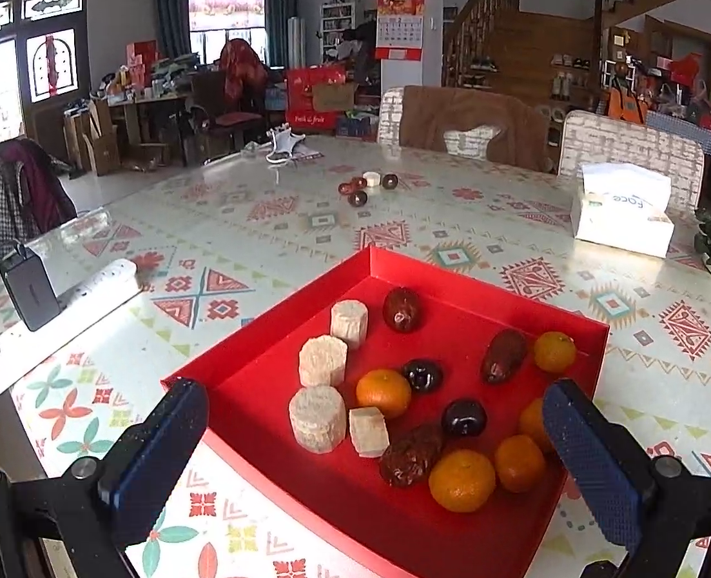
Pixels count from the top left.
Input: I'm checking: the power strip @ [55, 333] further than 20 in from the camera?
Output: no
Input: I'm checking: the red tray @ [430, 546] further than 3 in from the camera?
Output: yes
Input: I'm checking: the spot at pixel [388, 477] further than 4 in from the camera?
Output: yes
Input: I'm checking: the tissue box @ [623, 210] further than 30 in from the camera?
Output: no
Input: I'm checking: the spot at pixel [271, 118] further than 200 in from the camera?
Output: no
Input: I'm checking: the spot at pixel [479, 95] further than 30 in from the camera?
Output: yes
